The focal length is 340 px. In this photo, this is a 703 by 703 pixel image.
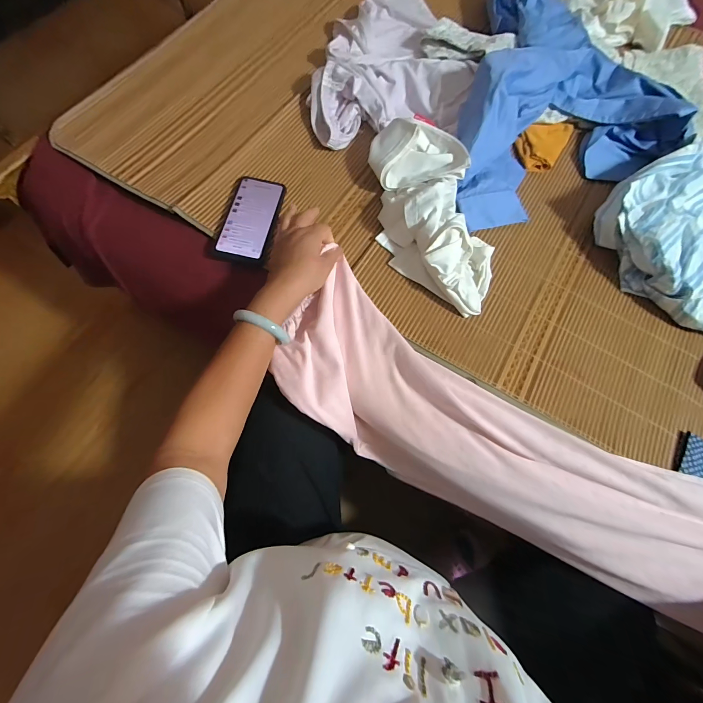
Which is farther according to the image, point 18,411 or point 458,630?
point 18,411

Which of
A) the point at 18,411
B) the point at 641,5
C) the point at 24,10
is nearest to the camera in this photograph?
the point at 641,5

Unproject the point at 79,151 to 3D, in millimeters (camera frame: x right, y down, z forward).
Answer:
(-450, -331, 561)

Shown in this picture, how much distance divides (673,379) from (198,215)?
0.754 meters

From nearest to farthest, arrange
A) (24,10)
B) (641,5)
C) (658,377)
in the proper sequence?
1. (658,377)
2. (641,5)
3. (24,10)

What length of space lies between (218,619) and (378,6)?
1030 mm

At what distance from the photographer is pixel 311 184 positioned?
0.579 meters

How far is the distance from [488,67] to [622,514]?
678mm

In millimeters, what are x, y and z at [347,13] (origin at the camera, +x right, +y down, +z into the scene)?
(-8, -736, 739)

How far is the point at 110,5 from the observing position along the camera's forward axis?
4.743 ft

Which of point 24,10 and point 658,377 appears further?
point 24,10

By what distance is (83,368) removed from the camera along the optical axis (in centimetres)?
93.1

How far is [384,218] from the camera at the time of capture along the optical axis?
1.807 feet

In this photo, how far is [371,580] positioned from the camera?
11.78 inches

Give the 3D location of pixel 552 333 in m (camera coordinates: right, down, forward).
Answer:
(0.303, -0.027, 0.511)

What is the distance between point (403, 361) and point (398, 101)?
517mm

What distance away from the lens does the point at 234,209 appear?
1.773 feet

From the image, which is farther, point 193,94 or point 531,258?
point 193,94

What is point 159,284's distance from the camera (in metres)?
0.544

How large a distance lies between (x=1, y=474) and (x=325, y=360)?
0.930 meters

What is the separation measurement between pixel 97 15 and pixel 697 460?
2.412m

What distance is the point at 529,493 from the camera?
0.430 m

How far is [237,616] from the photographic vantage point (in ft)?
0.753
